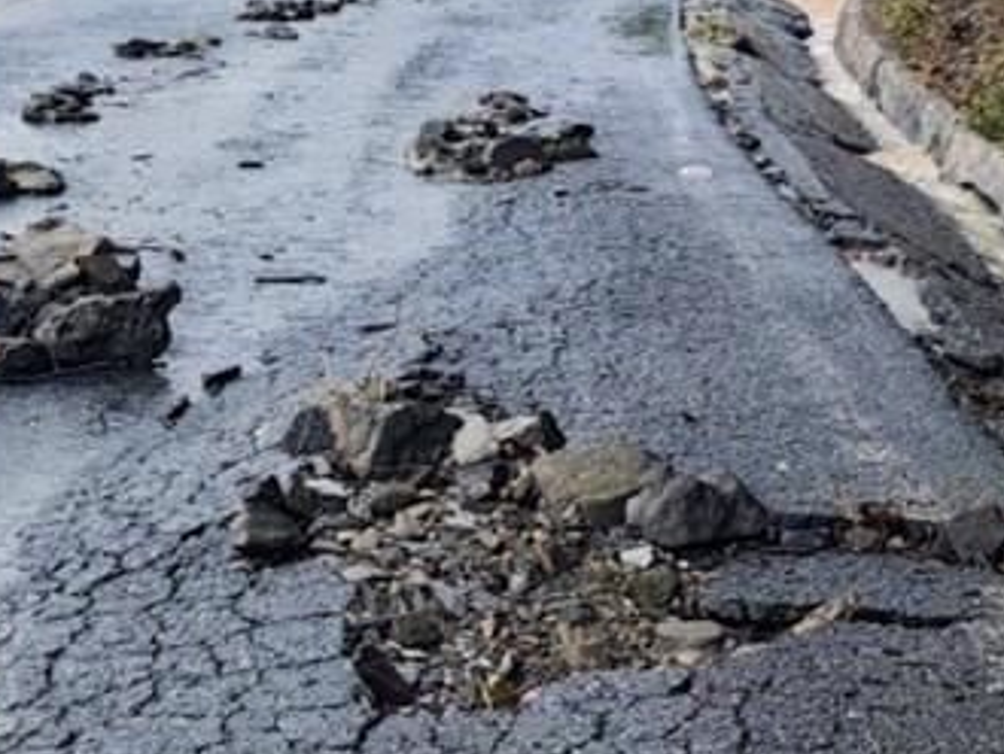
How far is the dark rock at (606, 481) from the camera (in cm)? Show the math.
Edge pixels: (534, 489), (665, 466)
True size ≈ 29.0 cm
Apparent size = √((665 − 534)² + (489 − 466)²) = 133 px
Focal length ≈ 2110 px
Depth = focal length × true size ÷ apparent size = 2110 × 29.0 ÷ 133 = 460.1 cm
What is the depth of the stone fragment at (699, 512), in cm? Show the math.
Edge pixels: (628, 505), (772, 525)
True size ≈ 30.7 cm
Apparent size = √((772 − 628)² + (525 − 505)²) = 145 px
Depth = focal length × true size ÷ apparent size = 2110 × 30.7 ÷ 145 = 446.7 cm
